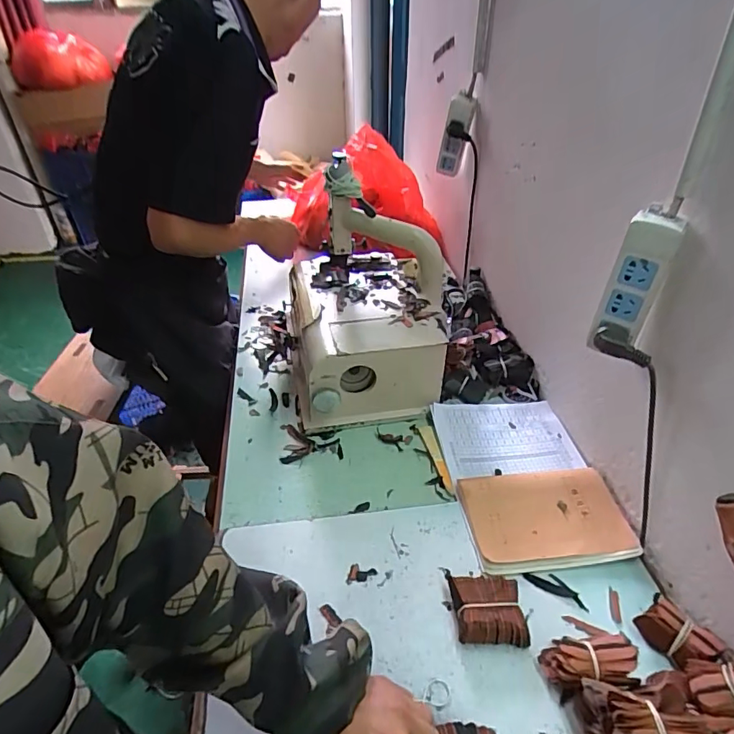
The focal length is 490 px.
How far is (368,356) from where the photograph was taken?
74.8 centimetres

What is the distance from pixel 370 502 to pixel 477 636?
225mm

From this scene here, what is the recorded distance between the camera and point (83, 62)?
7.218ft

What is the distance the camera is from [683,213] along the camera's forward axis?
493mm

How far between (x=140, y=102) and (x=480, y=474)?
2.607ft

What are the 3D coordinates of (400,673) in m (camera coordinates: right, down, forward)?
(0.035, 0.326, 0.519)

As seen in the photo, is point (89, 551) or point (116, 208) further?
point (116, 208)

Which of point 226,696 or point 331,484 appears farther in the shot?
point 331,484

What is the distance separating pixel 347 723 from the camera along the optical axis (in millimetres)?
394

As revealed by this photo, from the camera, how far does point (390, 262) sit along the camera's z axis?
95.8 cm

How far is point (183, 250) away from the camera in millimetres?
740

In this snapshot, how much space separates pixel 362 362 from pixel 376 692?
1.422 ft

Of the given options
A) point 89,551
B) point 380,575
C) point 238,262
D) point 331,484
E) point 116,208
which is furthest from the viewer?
point 238,262

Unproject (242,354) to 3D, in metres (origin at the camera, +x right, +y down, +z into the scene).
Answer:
(-0.247, -0.024, 0.969)

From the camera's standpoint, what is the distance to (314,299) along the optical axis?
860 mm

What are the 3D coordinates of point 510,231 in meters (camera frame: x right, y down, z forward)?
(0.301, -0.286, 1.028)

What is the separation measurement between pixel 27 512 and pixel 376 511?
0.487 m

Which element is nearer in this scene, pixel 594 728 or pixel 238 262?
pixel 594 728

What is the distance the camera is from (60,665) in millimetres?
249

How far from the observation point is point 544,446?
77.4 cm

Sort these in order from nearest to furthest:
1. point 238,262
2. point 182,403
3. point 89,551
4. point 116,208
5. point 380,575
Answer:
point 89,551 < point 380,575 < point 182,403 < point 116,208 < point 238,262

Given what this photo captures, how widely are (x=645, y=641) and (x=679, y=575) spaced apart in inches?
3.67

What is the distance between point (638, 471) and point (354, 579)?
1.283 ft
